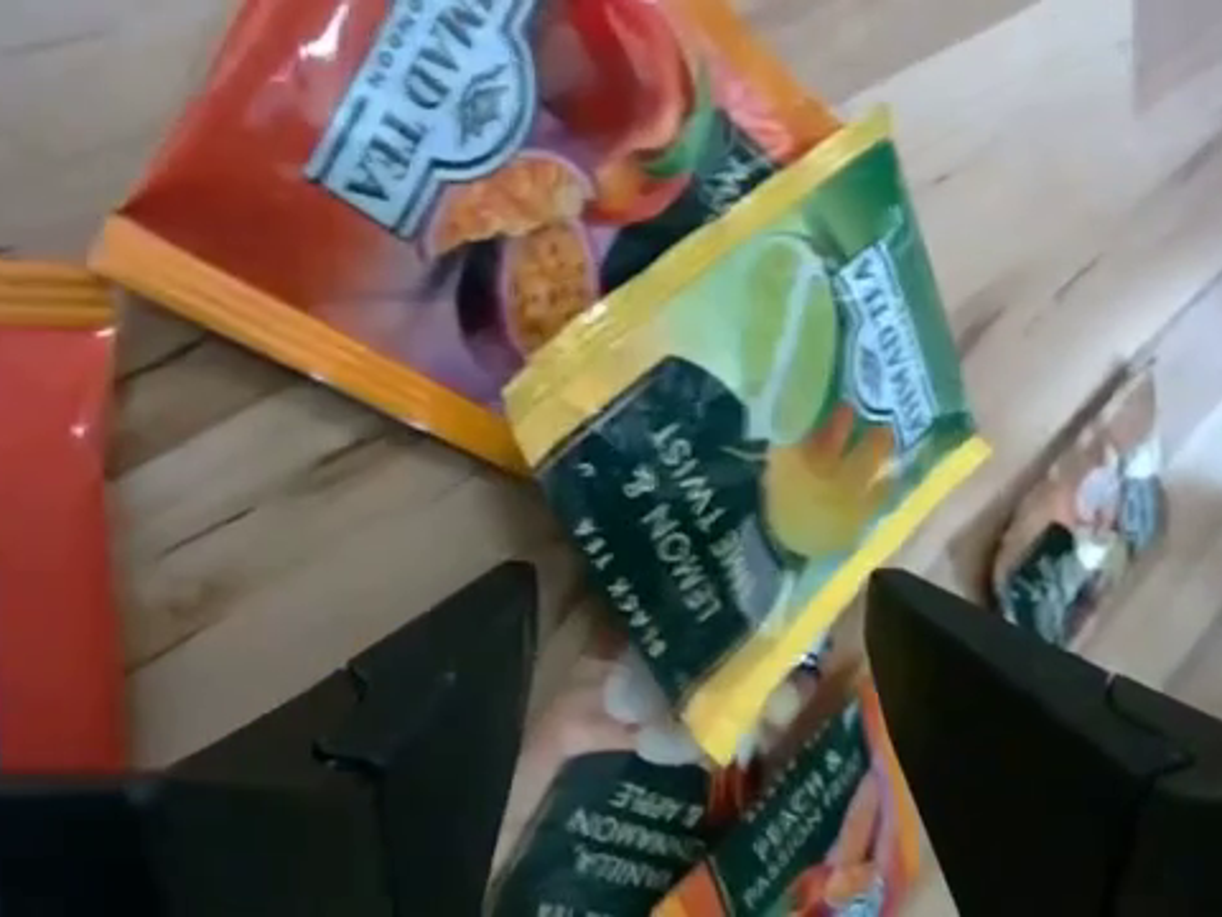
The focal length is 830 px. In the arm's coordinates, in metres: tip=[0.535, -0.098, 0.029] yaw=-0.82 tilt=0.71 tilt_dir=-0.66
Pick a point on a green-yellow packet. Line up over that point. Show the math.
Green-yellow packet: at (744, 421)
Where the gripper would land: (694, 600)
Offset right in the picture ≈ 0.008 m
Offset up in the picture ≈ 0.024 m
Picture right, in the arm's axes = (cos(yaw), sin(yaw)) = (cos(-0.82), sin(-0.82)) = (0.682, -0.731)
Picture up, in the arm's axes = (-sin(yaw), cos(yaw)) = (0.731, 0.682)
Move = offset right · picture right + offset up · picture up = 0.008 · (0.682, -0.731) + 0.024 · (0.731, 0.682) = (0.023, 0.011) m
Goal = tip + move = (0.535, -0.098) + (0.023, 0.011) = (0.558, -0.087) m
Distance to move = √(0.023² + 0.011²) = 0.025 m
Lined up before moving (within 0.02 m)? 0.025 ≥ 0.02, so no
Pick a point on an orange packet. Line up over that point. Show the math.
Orange packet: at (444, 161)
Where the gripper would land: (694, 600)
Offset right in the picture ≈ -0.031 m
Offset up in the picture ≈ 0.055 m
Picture right, in the arm's axes = (cos(yaw), sin(yaw)) = (cos(-0.82), sin(-0.82)) = (0.682, -0.731)
Picture up, in the arm's axes = (-sin(yaw), cos(yaw)) = (0.731, 0.682)
Move = offset right · picture right + offset up · picture up = -0.031 · (0.682, -0.731) + 0.055 · (0.731, 0.682) = (0.019, 0.060) m
Goal = tip + move = (0.535, -0.098) + (0.019, 0.060) = (0.554, -0.038) m
Distance to move = √(0.019² + 0.060²) = 0.063 m
Lined up before moving (within 0.02 m)? 0.063 ≥ 0.02, so no
